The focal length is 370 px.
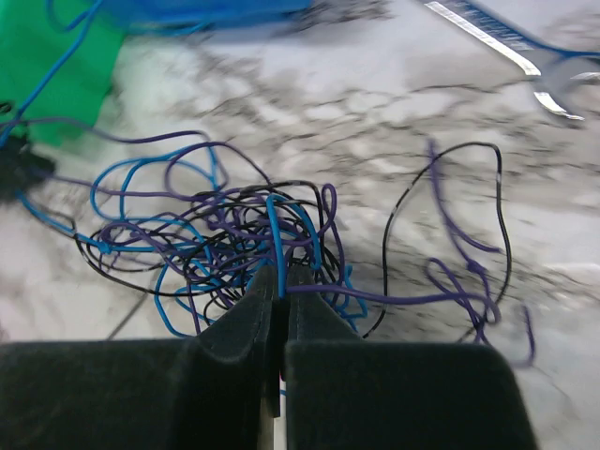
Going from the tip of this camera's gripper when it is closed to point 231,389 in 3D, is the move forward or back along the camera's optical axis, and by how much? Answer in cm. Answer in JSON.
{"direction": "back", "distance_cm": 10.1}

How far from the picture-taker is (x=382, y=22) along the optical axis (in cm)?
19.7

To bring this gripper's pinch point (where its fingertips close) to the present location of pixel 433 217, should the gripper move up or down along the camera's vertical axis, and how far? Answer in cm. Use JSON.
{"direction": "up", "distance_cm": 2.4}

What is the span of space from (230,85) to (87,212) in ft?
0.48

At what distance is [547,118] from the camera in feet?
0.52

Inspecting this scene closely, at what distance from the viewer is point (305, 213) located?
18.1 cm

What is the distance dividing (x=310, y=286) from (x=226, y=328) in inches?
1.48

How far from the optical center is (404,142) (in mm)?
182

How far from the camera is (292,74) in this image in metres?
0.22

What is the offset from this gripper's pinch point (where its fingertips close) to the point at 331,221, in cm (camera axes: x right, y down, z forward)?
(2.1, -2.2, 3.8)

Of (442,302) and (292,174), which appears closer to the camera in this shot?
(442,302)

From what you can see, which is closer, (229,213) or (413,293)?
(413,293)

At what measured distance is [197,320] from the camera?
21.6 centimetres

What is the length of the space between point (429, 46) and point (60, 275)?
11.59 inches

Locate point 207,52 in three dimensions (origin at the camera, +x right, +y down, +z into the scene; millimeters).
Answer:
(-64, -118, 248)

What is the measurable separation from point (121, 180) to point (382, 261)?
197 millimetres

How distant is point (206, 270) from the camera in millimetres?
198

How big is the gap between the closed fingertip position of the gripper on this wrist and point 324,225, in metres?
0.04

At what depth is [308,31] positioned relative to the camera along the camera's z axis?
21.6cm

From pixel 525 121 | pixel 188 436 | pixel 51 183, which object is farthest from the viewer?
pixel 51 183

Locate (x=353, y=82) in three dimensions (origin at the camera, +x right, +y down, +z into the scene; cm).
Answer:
(2.8, -7.9, 19.9)

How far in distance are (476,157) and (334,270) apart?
0.08 metres

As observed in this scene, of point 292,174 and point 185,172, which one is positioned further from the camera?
point 185,172

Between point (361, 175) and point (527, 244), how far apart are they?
0.08m

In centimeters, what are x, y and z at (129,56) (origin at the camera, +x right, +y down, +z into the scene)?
(-13.4, -13.2, 28.3)

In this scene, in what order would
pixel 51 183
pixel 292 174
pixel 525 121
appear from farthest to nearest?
pixel 51 183, pixel 292 174, pixel 525 121

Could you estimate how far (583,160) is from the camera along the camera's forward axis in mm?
149
